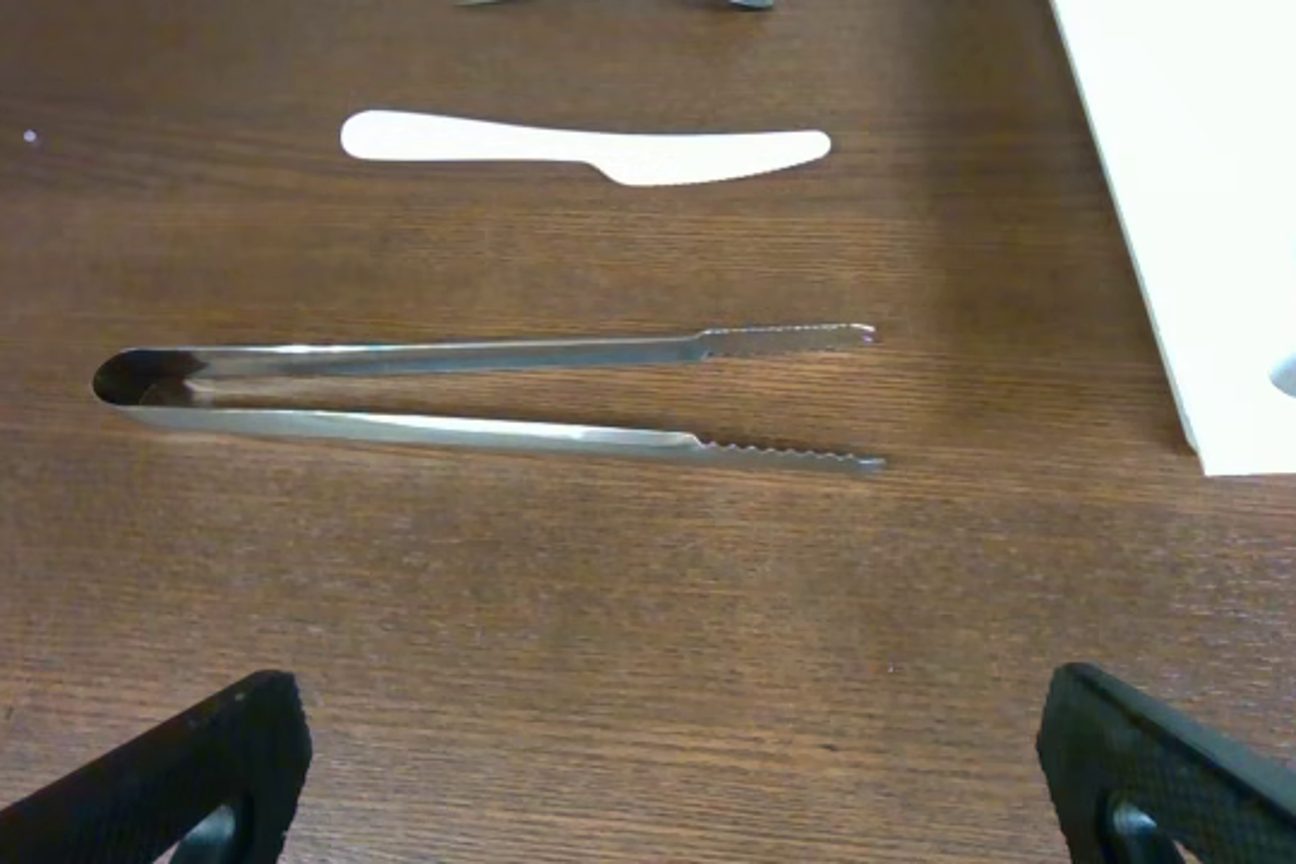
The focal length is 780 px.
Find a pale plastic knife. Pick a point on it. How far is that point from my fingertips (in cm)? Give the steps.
Where the fingertips would meet: pixel (672, 709), depth ~ 9.5 cm
Pale plastic knife: pixel (392, 135), depth ~ 28.6 cm
Forward = object depth - fingertip depth = 28.6 - 9.5 = 19.1 cm
Right of the fingertips ~ -10.5 cm
Down from the fingertips ~ -14.4 cm
Total distance = sqrt(forward**2 + right**2 + down**2) = sqrt(19.1**2 + (-10.5)**2 + (-14.4)**2) = 26.1 cm
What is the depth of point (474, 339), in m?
0.24
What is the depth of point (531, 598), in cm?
20.2
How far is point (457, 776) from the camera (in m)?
0.18
